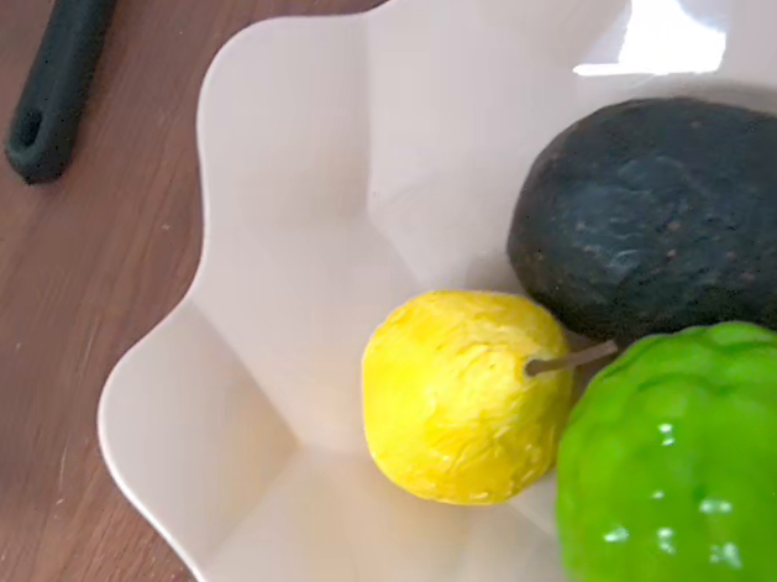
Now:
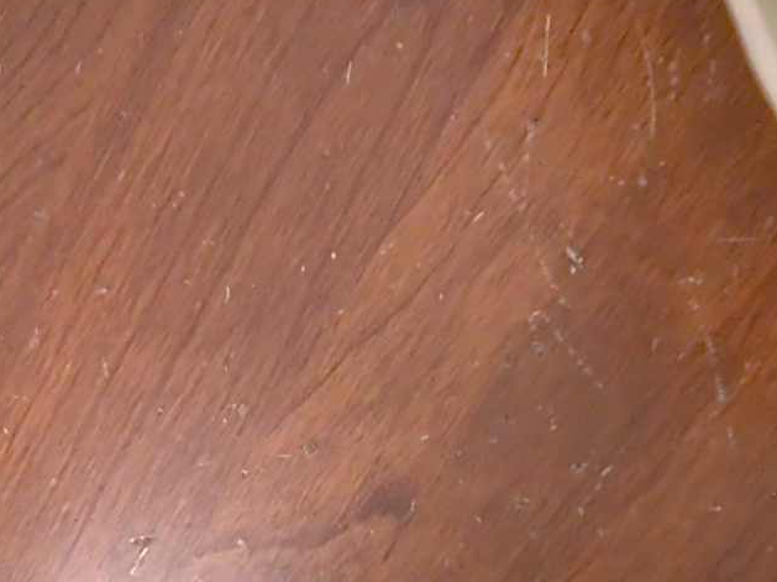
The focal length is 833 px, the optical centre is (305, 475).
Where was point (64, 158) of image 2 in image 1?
out of view
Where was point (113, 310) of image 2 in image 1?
out of view
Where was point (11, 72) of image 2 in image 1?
out of view
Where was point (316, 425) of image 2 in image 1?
out of view
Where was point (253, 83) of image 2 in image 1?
out of view
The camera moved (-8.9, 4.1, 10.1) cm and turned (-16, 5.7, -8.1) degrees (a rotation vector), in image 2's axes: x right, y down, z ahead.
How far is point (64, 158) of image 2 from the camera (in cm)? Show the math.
Match in image 1: out of view, so can't triangulate
Estimated depth ~ 17.9 cm
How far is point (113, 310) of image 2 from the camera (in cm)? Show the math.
Match in image 1: out of view, so can't triangulate
Estimated depth ~ 17.7 cm
